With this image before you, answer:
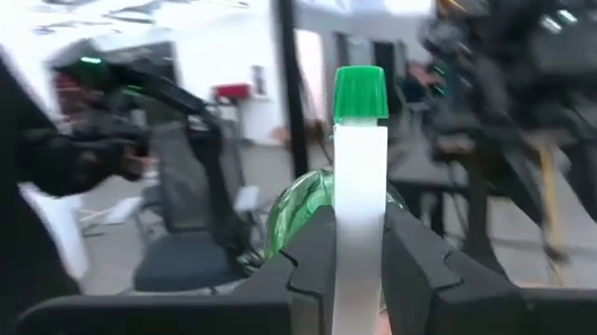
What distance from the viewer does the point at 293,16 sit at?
74.7 cm

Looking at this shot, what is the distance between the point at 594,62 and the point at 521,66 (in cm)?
5.3

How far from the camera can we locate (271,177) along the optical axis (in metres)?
4.769

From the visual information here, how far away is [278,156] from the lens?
575.4 centimetres

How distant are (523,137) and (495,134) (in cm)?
3.5

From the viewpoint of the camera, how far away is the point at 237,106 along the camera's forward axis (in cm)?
606.8

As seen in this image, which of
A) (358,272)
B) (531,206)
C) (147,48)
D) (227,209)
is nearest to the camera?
(358,272)

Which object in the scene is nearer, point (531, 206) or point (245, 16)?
point (531, 206)

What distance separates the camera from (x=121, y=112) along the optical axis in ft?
2.080

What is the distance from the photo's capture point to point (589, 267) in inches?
88.74

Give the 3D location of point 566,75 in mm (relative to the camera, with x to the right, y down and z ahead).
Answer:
(212, -73, 273)

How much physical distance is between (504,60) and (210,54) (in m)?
5.836

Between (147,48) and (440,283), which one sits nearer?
(440,283)

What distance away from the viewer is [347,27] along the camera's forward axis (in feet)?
18.152

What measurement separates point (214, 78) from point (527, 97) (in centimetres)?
587.8

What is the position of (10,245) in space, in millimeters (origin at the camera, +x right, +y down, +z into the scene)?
(-414, 112, 553)

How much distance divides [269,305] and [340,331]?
0.081m

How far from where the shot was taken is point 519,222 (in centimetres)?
299.2

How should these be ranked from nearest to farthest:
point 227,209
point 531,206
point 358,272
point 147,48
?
point 358,272 < point 531,206 < point 227,209 < point 147,48

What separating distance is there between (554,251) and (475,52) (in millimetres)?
1168

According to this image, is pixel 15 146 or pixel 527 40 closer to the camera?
pixel 527 40

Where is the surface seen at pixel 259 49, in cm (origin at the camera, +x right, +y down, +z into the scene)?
(-60.0, -186.4, 576.0)

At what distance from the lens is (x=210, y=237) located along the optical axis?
79.34 inches
